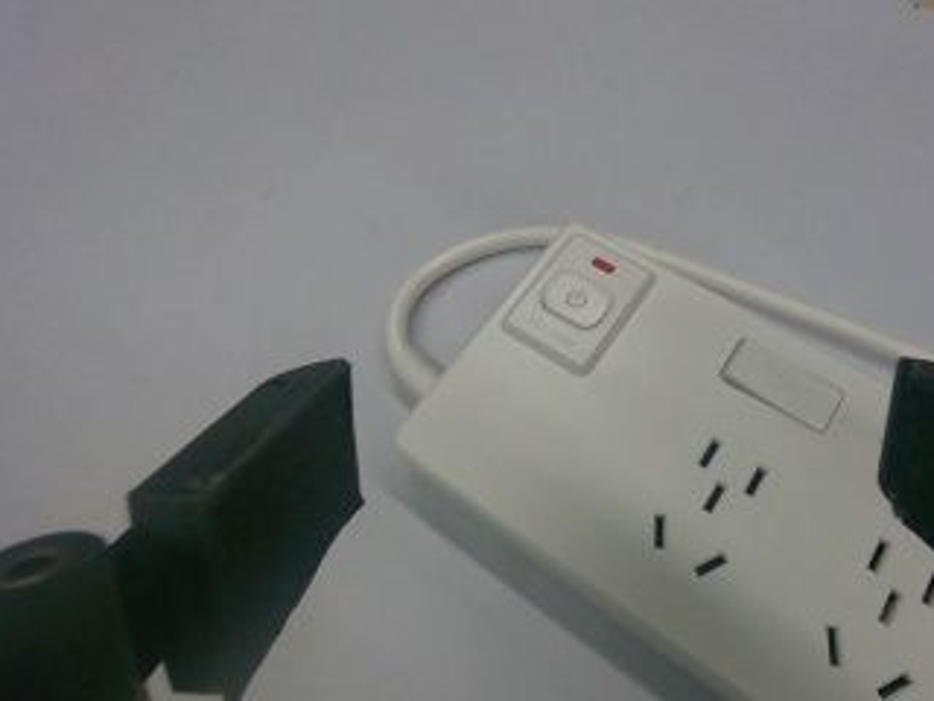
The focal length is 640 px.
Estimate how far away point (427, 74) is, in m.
0.261
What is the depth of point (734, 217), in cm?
22.0
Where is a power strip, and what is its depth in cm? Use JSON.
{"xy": [643, 430], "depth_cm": 16.1}
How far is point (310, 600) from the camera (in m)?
0.170
